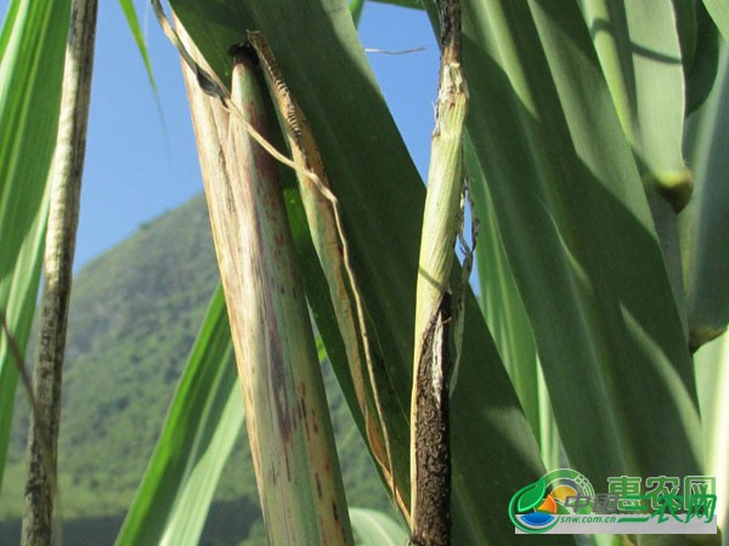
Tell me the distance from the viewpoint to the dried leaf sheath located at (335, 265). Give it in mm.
634 mm

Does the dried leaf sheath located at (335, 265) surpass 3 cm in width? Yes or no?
no

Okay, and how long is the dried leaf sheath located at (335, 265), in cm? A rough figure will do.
26 cm

